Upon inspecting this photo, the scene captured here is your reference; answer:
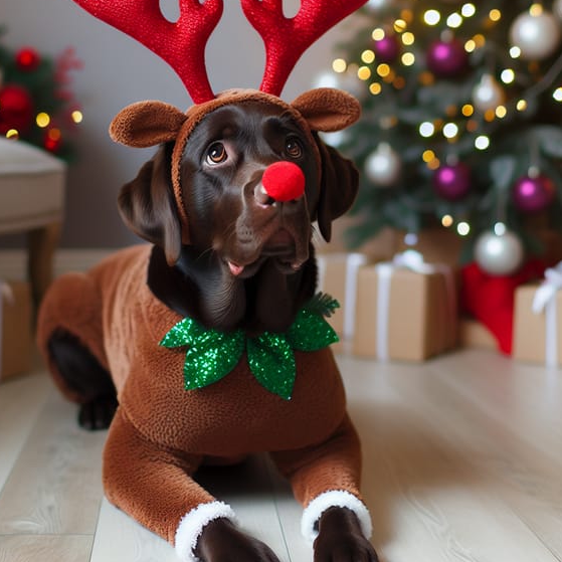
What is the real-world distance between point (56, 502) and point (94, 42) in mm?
2389

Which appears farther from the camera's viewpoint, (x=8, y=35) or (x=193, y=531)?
(x=8, y=35)

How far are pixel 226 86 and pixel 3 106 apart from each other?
903 millimetres

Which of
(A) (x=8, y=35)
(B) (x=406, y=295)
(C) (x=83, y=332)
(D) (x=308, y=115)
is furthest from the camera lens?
(A) (x=8, y=35)

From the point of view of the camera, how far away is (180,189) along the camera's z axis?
4.19ft

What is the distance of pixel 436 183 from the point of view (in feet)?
8.90

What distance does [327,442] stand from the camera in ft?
4.70

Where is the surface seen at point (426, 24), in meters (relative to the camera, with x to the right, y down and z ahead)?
(0.47, -0.82, 2.81)

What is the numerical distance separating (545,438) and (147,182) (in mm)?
1028

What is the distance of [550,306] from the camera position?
256 cm

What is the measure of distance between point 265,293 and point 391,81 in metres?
1.72

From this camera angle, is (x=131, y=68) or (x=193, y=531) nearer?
(x=193, y=531)

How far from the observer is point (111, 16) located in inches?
53.7

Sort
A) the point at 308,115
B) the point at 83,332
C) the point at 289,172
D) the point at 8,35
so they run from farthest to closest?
the point at 8,35 > the point at 83,332 > the point at 308,115 > the point at 289,172

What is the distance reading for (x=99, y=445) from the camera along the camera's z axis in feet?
5.81

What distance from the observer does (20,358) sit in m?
2.34

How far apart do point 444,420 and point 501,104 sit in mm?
1111

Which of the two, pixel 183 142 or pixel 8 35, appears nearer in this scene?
pixel 183 142

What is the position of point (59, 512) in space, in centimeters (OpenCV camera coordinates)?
(-35, 37, 141)

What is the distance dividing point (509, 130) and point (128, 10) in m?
1.74

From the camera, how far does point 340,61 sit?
3.01 metres

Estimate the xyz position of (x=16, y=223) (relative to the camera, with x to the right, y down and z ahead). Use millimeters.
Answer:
(-751, -163, 2487)

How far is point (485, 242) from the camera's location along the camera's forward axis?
2.61 meters
